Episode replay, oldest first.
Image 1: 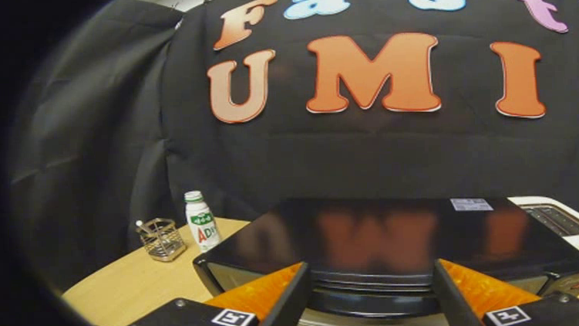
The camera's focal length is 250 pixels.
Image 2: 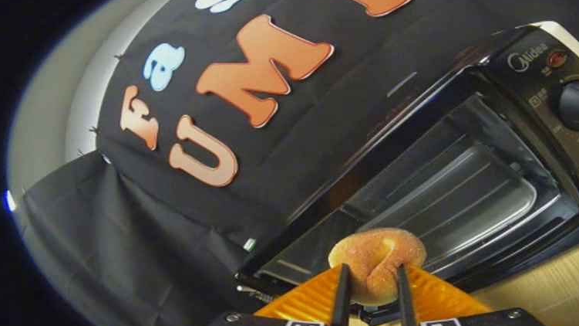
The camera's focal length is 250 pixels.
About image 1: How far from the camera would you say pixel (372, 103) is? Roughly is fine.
63 cm

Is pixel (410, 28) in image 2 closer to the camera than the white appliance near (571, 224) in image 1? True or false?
false

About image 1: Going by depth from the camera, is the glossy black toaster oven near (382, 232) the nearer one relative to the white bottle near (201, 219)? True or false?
true

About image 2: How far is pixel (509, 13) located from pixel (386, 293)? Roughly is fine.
79 cm

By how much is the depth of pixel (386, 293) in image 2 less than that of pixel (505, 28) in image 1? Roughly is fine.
29 cm

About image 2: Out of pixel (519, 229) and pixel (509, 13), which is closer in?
pixel (519, 229)

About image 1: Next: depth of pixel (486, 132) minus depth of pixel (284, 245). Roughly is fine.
27 cm

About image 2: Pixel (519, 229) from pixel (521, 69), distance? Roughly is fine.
14 cm

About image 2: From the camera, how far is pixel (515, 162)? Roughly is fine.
14 cm

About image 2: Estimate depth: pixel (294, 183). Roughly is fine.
85 cm

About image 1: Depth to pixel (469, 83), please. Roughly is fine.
50 cm

